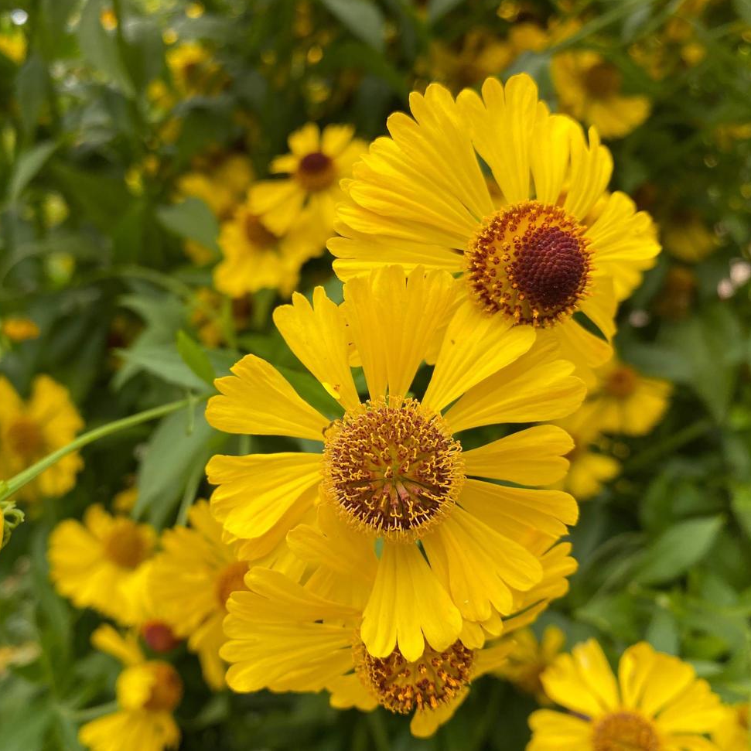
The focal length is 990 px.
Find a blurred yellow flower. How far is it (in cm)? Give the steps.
Pixel: (195, 586)
Endpoints: (192, 506), (213, 687)
Size in pixels = √((213 − 192)² + (687 − 506)²) = 182 px
True size ≈ 3.3 cm
Depth = focal length × true size / size in pixels = 990 × 3.3 / 182 = 18.0 cm
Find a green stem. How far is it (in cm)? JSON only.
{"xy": [90, 438], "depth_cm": 14.2}
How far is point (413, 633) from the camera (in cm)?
12.7
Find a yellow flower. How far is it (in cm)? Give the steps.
Pixel: (394, 430)
Endpoints: (300, 296), (510, 612)
Size in pixels = √((510 − 300)² + (612 − 296)²) = 379 px
True size ≈ 5.1 cm
Depth = focal length × true size / size in pixels = 990 × 5.1 / 379 = 13.3 cm
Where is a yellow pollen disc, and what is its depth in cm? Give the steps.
Pixel: (392, 468)
Endpoints: (344, 415), (438, 520)
Size in pixels = √((438 − 344)² + (520 − 415)²) = 141 px
True size ≈ 1.9 cm
Depth = focal length × true size / size in pixels = 990 × 1.9 / 141 = 13.3 cm
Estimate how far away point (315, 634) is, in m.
0.139
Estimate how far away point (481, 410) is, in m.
0.137
